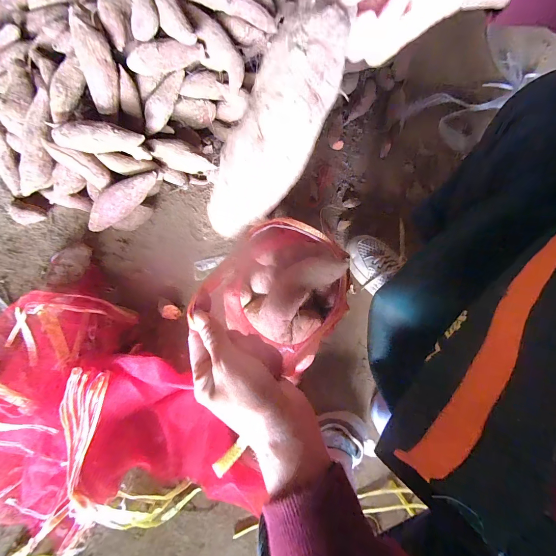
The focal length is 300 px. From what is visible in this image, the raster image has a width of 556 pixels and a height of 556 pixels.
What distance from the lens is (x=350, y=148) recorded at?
0.750 m

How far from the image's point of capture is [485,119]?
73.4 cm

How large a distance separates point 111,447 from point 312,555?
49.2cm

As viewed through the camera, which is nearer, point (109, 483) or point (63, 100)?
point (109, 483)

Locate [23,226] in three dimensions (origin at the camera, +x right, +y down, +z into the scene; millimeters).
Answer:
(-581, -117, 683)

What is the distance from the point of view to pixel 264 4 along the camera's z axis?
2.036ft

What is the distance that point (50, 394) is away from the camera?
505 millimetres

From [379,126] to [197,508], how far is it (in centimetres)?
92.5

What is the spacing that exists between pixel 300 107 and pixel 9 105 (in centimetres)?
68.8

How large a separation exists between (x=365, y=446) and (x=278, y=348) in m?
0.318

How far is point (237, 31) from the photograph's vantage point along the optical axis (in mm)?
622

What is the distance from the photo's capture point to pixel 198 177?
2.320 feet

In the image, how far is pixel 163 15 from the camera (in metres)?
0.561

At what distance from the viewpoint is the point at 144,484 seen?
21.96 inches

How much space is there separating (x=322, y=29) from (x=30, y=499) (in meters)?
0.706

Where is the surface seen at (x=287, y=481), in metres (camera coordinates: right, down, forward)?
(0.006, 0.119, 0.175)

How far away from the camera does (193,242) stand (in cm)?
68.1

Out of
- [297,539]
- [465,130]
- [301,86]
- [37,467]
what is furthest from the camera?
[465,130]

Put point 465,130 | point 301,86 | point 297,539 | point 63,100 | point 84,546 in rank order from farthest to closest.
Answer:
point 465,130 > point 63,100 > point 84,546 > point 301,86 > point 297,539

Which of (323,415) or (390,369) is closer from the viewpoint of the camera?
(390,369)

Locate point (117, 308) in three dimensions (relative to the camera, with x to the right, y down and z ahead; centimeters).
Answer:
(-33.4, 6.3, 62.2)

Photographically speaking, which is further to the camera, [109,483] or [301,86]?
[109,483]

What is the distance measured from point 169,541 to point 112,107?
83.6cm
